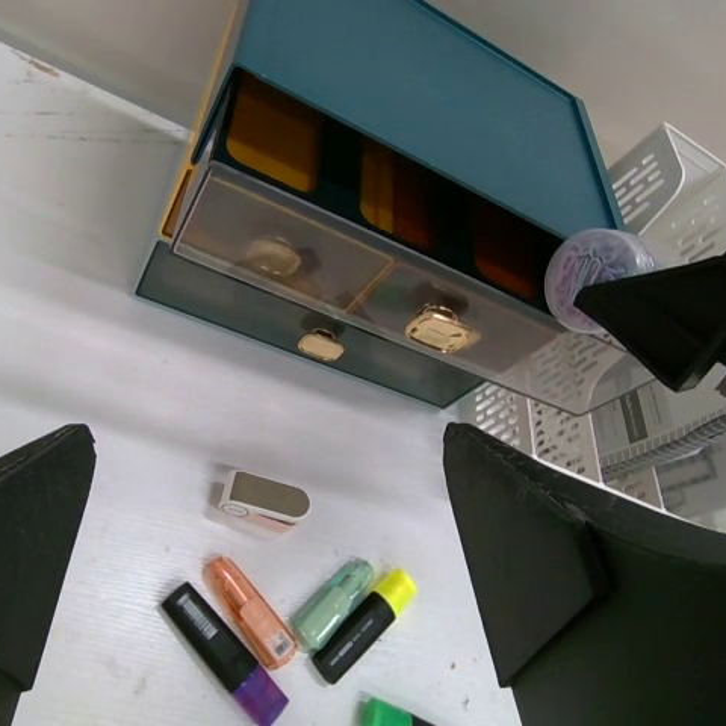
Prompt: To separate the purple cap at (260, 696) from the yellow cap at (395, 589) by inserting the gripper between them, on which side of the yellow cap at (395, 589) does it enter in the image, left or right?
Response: Left

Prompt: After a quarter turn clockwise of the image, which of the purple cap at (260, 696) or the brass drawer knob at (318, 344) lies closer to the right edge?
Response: The brass drawer knob

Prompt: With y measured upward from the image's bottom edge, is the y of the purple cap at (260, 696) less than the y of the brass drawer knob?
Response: Yes

